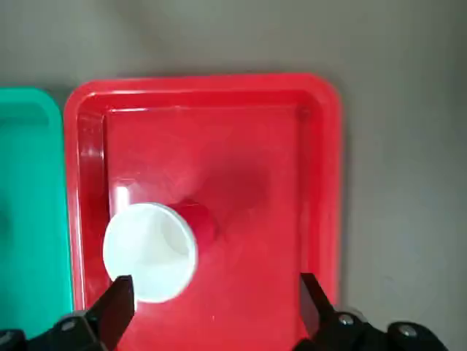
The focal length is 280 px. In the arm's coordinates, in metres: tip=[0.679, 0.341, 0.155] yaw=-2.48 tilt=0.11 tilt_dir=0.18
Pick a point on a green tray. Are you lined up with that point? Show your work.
Green tray: at (36, 292)
Spot straight below the gripper: (240, 219)
Gap right in the picture ≈ -0.242 m
Gap up in the picture ≈ -0.091 m
Picture right, in the arm's axes = (cos(yaw), sin(yaw)) = (cos(-2.48), sin(-2.48)) = (-0.789, -0.614)
Picture up, in the arm's axes = (-sin(yaw), cos(yaw)) = (0.614, -0.789)
Move = gap right × picture right + gap up × picture up = -0.242 × (-0.789, -0.614) + (-0.091) × (0.614, -0.789) = (0.135, 0.220) m
New position = tip + move = (0.679, 0.341) + (0.135, 0.220) = (0.814, 0.561) m
Distance to move = √(0.135² + 0.220²) = 0.258 m
Lined up (within 0.02 m)? 0.258 ≥ 0.02, so no
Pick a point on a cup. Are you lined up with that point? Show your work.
Cup: at (151, 238)
Spot straight below the gripper: (240, 219)
Gap right in the picture ≈ -0.054 m
Gap up in the picture ≈ 0.010 m (measured in the arm's xy plane; from this camera angle, the point appears below the landing spot)
Picture right, in the arm's axes = (cos(yaw), sin(yaw)) = (cos(-2.48), sin(-2.48)) = (-0.789, -0.614)
Picture up, in the arm's axes = (-sin(yaw), cos(yaw)) = (0.614, -0.789)
Move = gap right × picture right + gap up × picture up = -0.054 × (-0.789, -0.614) + 0.010 × (0.614, -0.789) = (0.049, 0.025) m
New position = tip + move = (0.679, 0.341) + (0.049, 0.025) = (0.728, 0.366) m
Distance to move = √(0.049² + 0.025²) = 0.055 m
Lined up (within 0.02 m)? 0.055 ≥ 0.02, so no
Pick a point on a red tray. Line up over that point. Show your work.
Red tray: at (242, 145)
Spot straight below the gripper: (240, 219)
Gap right in the picture ≈ 0.002 m
Gap up in the picture ≈ 0.078 m
Picture right, in the arm's axes = (cos(yaw), sin(yaw)) = (cos(-2.48), sin(-2.48)) = (-0.789, -0.614)
Picture up, in the arm's axes = (-sin(yaw), cos(yaw)) = (0.614, -0.789)
Move = gap right × picture right + gap up × picture up = 0.002 × (-0.789, -0.614) + 0.078 × (0.614, -0.789) = (0.046, -0.063) m
New position = tip + move = (0.679, 0.341) + (0.046, -0.063) = (0.725, 0.278) m
Distance to move = √(0.046² + (-0.063)²) = 0.078 m
Lined up before the move (within 0.02 m)? 0.078 ≥ 0.02, so no
